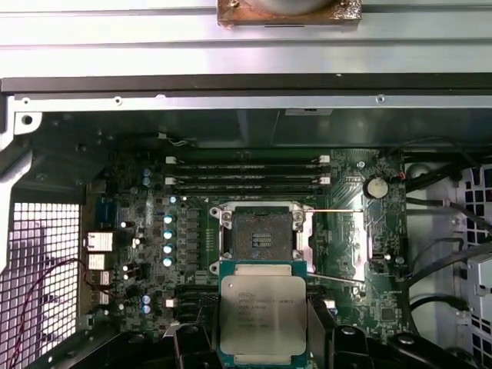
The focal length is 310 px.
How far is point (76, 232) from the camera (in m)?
0.265
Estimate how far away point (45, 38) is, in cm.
33.2
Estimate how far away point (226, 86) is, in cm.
15.8
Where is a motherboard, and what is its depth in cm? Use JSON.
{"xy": [195, 207], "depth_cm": 30.4}
